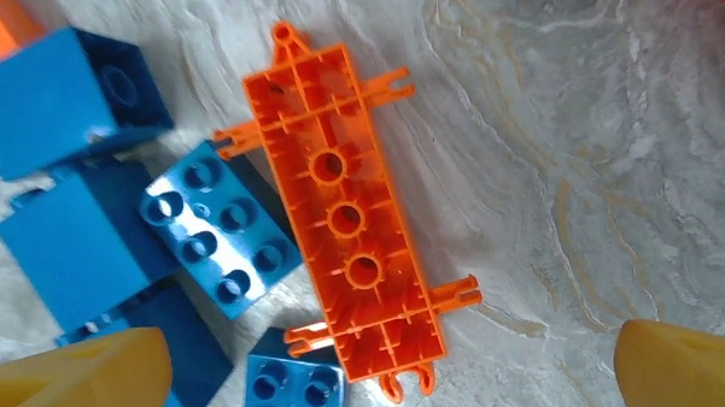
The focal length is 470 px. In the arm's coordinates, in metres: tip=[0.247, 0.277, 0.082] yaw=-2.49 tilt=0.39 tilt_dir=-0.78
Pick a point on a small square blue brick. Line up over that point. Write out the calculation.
Small square blue brick: at (293, 403)
Going straight down, the gripper lands at: (402, 270)
Offset right in the picture ~ -0.035 m
Offset up in the picture ~ -0.040 m
Picture right, in the arm's axes = (cos(yaw), sin(yaw)) = (cos(-2.49), sin(-2.49)) = (-0.795, -0.606)
Picture up, in the arm's axes = (-sin(yaw), cos(yaw)) = (0.606, -0.795)
Move = offset right * picture right + offset up * picture up = -0.035 * (-0.795, -0.606) + (-0.040) * (0.606, -0.795) = (0.004, 0.053) m
New position = tip + move = (0.247, 0.277) + (0.004, 0.053) = (0.251, 0.330) m
Distance to move = sqrt(0.004**2 + 0.053**2) = 0.053 m
Lined up to begin with (within 0.02 m)? 0.053 >= 0.02, so no
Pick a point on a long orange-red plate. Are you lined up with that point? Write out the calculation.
Long orange-red plate: at (344, 217)
Going straight down, the gripper lands at: (402, 270)
Offset right in the picture ~ -0.016 m
Offset up in the picture ~ 0.019 m
Picture right, in the arm's axes = (cos(yaw), sin(yaw)) = (cos(-2.49), sin(-2.49)) = (-0.795, -0.606)
Picture up, in the arm's axes = (-sin(yaw), cos(yaw)) = (0.606, -0.795)
Move = offset right * picture right + offset up * picture up = -0.016 * (-0.795, -0.606) + 0.019 * (0.606, -0.795) = (0.024, -0.005) m
New position = tip + move = (0.247, 0.277) + (0.024, -0.005) = (0.271, 0.272) m
Distance to move = sqrt(0.024**2 + (-0.005)**2) = 0.025 m
Lined up (within 0.02 m)? 0.025 >= 0.02, so no
